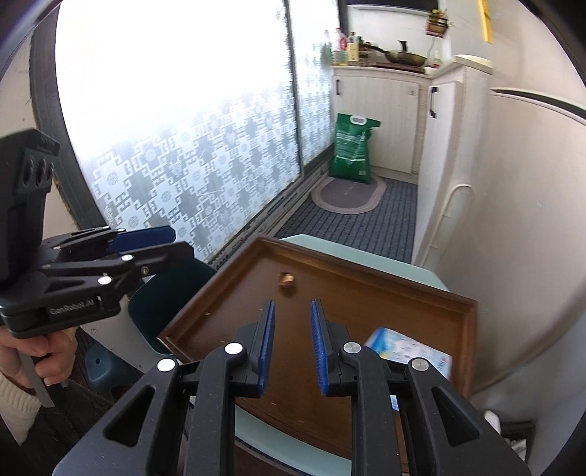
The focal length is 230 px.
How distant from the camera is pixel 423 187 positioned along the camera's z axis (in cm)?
83.9

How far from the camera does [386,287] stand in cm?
21.6

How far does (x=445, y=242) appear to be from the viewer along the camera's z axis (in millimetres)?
511

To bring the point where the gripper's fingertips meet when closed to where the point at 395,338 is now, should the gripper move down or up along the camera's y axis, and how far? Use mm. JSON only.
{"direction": "down", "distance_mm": 40}

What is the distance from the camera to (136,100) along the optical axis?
319 millimetres

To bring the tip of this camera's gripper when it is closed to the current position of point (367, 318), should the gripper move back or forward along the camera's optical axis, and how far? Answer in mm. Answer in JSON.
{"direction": "forward", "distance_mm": 69}

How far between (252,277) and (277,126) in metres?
0.78

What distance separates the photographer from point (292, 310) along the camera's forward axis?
0.701 ft

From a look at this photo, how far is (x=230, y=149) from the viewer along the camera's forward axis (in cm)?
64.3

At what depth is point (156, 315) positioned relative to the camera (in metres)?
0.48

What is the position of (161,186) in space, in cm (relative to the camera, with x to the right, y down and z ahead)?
(-32.1, -14.9, 46.9)

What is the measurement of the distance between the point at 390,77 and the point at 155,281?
1.44 metres

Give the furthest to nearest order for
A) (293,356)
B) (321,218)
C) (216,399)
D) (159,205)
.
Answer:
(321,218)
(159,205)
(293,356)
(216,399)

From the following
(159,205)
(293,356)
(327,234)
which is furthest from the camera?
(327,234)

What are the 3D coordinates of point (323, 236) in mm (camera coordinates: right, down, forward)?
(135, -44, 960)

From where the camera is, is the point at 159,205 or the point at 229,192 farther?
the point at 229,192

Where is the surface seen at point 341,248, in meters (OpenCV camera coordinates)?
(0.064, 0.002, 0.289)

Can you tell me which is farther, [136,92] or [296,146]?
[296,146]

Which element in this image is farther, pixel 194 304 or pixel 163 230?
pixel 194 304

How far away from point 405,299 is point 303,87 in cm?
113.5

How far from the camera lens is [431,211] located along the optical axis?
0.52 m

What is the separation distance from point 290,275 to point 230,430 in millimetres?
204

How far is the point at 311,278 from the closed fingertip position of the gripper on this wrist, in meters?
0.11

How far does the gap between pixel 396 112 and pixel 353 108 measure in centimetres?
26.7

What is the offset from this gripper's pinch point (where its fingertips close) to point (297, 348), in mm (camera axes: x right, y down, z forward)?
(3, 52, 53)

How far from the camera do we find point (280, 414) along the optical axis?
0.450 ft
